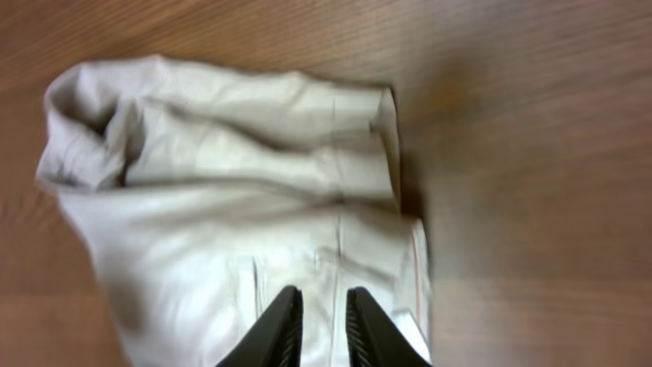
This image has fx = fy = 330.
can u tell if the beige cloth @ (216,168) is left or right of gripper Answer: Left, I think.
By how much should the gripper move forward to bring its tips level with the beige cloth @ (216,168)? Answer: 137 mm along the approach axis.
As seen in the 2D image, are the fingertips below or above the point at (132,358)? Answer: In the 2D image, the fingertips are above the point at (132,358).
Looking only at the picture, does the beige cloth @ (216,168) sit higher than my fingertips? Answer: Yes.
